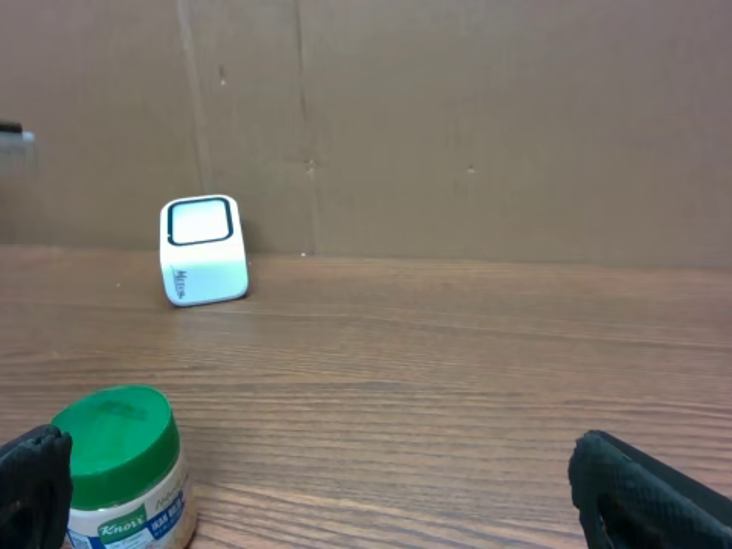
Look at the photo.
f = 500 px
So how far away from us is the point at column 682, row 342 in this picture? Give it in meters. 0.459 m
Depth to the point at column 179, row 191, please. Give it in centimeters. 65.6 cm
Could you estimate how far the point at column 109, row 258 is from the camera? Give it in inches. 26.4 in
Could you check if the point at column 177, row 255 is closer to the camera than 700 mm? Yes
